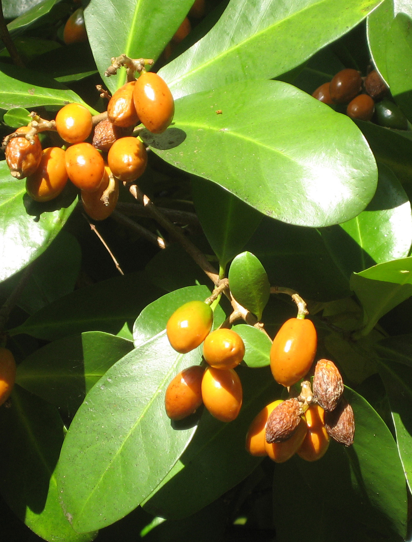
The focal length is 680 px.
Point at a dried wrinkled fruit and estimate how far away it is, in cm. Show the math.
Pixel: (327, 384)
Edges: (325, 359), (329, 411)
Size in the image = √((329 - 325)² + (411 - 359)²) = 52 px
Physical size ≈ 2.4 cm
Distance from the camera = focal length × physical size / size in the image = 680 × 2.4 / 52 = 31.4 cm
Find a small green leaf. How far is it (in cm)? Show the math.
Pixel: (249, 283)
Edges: (241, 252), (259, 319)
Size in the image = √((259 - 241)² + (319 - 252)²) = 69 px
Physical size ≈ 3.4 cm
Distance from the camera = focal length × physical size / size in the image = 680 × 3.4 / 69 = 33.5 cm
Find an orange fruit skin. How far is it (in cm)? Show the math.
Pixel: (293, 351)
Edges: (282, 384), (303, 319)
Size in the image = √((303 - 282)² + (384 - 319)²) = 68 px
Physical size ≈ 3.0 cm
Distance from the camera = focal length × physical size / size in the image = 680 × 3.0 / 68 = 30.0 cm
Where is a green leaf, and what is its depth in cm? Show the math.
Pixel: (277, 152)
Edges: (176, 113), (374, 189)
Size in the image = √((374 - 176)² + (189 - 113)²) = 212 px
Physical size ≈ 9.9 cm
Distance from the camera = focal length × physical size / size in the image = 680 × 9.9 / 212 = 31.8 cm
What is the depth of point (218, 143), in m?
0.333
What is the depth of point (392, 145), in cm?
41.4
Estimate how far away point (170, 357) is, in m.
0.355
